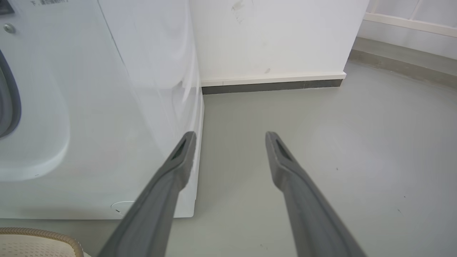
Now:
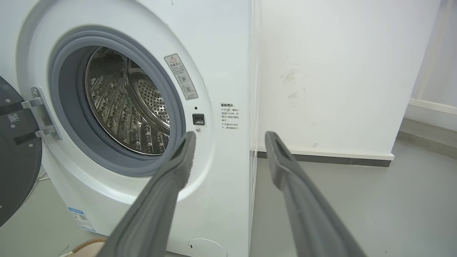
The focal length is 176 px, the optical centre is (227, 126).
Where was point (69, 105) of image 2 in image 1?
out of view
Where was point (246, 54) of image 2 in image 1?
out of view
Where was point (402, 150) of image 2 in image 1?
[353, 69]
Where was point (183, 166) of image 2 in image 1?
on the gripper
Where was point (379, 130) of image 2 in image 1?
[334, 45]
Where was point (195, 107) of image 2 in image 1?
out of view
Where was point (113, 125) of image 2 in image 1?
out of view
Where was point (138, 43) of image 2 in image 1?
out of view
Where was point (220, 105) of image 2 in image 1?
out of view
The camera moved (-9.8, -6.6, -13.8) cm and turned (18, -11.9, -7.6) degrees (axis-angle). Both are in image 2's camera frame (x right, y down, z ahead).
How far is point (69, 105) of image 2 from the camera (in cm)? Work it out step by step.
Same point in image 1: out of view, so can't triangulate
Estimated depth ≈ 42.8 cm
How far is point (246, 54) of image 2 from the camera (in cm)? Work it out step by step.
Same point in image 1: out of view, so can't triangulate
Estimated depth ≈ 25.5 cm
